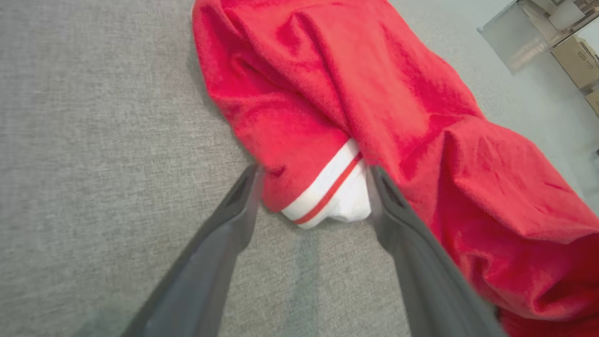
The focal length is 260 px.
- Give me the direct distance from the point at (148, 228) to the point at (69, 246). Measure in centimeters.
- ~2.5 cm
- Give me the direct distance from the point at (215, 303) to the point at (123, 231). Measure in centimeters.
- ~5.6 cm
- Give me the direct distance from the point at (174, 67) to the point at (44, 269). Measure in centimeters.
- ~10.1 cm
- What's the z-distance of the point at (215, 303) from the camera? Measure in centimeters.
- ~6.8 cm
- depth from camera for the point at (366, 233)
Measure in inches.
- ~6.0 in
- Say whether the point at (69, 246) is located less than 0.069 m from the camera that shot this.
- no
